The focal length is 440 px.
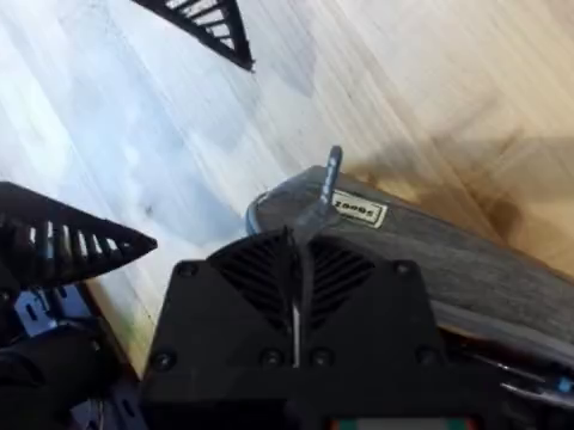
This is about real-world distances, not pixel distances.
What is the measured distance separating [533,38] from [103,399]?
40.1 centimetres

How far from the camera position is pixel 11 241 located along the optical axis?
18.2 cm

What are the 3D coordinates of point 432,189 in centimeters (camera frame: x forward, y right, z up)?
(27.3, 9.1, 1.6)

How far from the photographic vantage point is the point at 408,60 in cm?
27.0

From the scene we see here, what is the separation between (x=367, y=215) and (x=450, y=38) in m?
0.122

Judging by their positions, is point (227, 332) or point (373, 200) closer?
point (227, 332)

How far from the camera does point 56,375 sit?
12.17 inches

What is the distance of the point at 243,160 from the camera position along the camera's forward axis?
312 mm

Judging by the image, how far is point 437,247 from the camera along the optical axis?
0.226 meters

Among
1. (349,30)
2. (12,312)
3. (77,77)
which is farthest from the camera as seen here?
(12,312)

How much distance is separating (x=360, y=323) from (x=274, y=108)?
210 millimetres

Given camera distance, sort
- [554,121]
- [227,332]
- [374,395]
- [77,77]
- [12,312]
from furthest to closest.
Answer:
1. [12,312]
2. [77,77]
3. [554,121]
4. [227,332]
5. [374,395]

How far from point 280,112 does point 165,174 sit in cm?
10.2

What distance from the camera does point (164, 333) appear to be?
0.119 m

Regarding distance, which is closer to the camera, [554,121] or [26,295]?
[554,121]

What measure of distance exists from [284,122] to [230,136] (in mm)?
42

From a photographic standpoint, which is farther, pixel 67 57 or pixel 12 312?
pixel 12 312

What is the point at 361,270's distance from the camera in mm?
147

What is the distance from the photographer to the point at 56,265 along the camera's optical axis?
190 millimetres

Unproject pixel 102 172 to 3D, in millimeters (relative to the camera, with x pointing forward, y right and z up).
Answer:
(352, -148, 34)

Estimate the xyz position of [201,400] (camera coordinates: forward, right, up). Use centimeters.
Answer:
(9.6, -1.9, -4.1)

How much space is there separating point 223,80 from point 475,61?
16.6 cm

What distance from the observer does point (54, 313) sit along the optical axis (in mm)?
368
